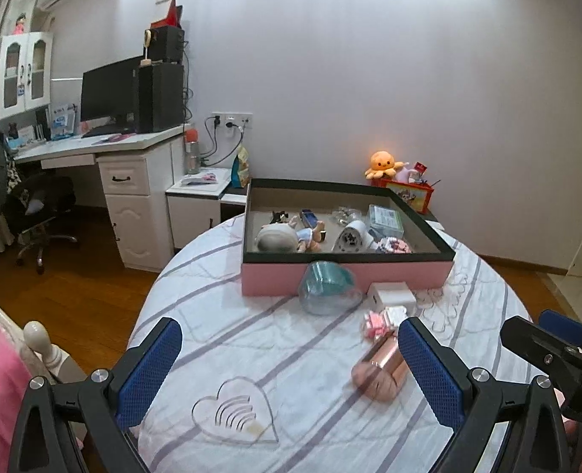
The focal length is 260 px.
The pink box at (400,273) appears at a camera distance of 30.3 centimetres.
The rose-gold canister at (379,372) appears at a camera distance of 18.1 centimetres.
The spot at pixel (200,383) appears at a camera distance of 18.8 centimetres.
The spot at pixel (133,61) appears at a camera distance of 104.3 centimetres.
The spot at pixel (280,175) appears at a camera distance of 154.1 centimetres.
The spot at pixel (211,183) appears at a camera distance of 129.5 centimetres.
